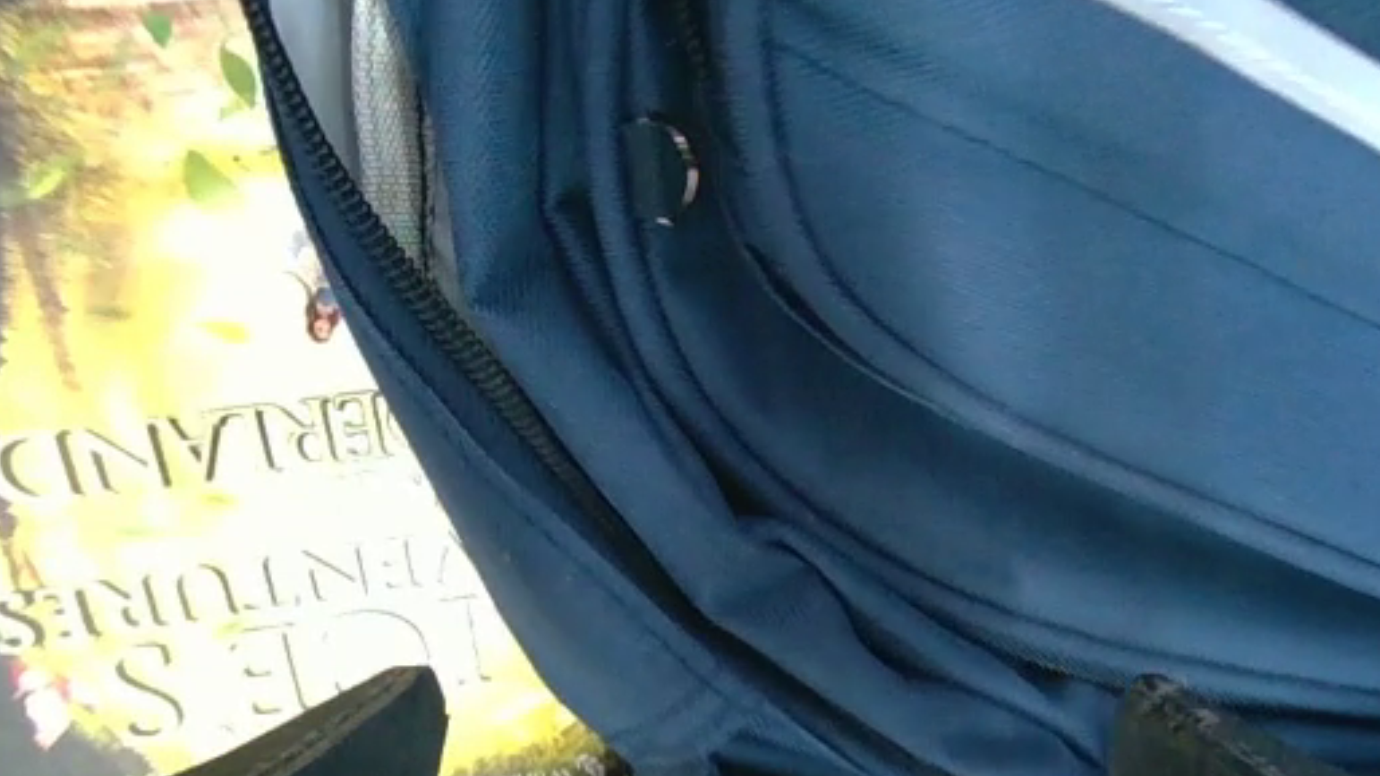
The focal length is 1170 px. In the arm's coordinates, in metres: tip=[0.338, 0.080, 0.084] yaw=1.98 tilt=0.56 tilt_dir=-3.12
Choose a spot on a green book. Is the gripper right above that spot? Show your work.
Green book: at (68, 430)
Going straight down, the gripper lands at: (741, 643)
Offset right in the image ≈ -0.093 m
Offset up in the image ≈ 0.026 m
Image right, in the arm's axes = (cos(yaw), sin(yaw)) = (cos(1.98), sin(1.98)) = (-0.398, 0.917)
Image up, in the arm's axes = (-sin(yaw), cos(yaw)) = (-0.917, -0.398)
Move = offset right × image right + offset up × image up = -0.093 × (-0.398, 0.917) + 0.026 × (-0.917, -0.398) = (0.013, -0.096) m
Target = tip + move = (0.338, 0.080) + (0.013, -0.096) = (0.351, -0.016) m
Distance to move = √(0.013² + (-0.096)²) = 0.097 m
Lined up (within 0.02 m)? 0.097 ≥ 0.02, so no
